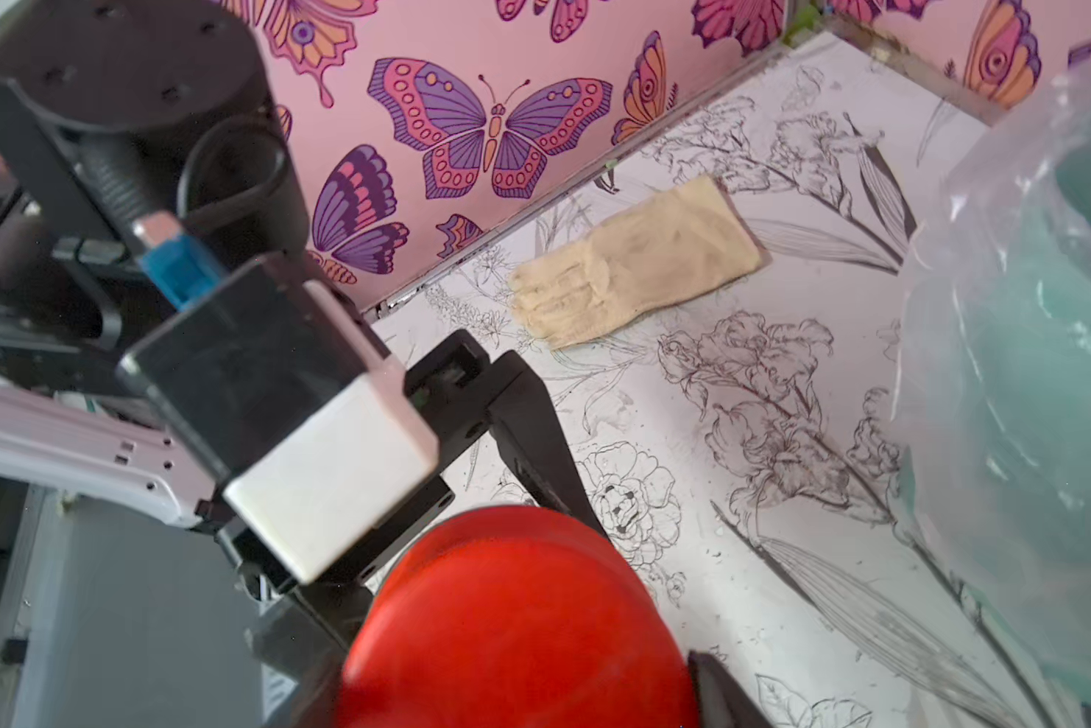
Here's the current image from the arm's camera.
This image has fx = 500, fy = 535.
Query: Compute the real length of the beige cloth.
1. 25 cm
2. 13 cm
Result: 1.
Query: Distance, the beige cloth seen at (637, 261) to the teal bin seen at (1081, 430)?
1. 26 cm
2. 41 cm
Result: 2.
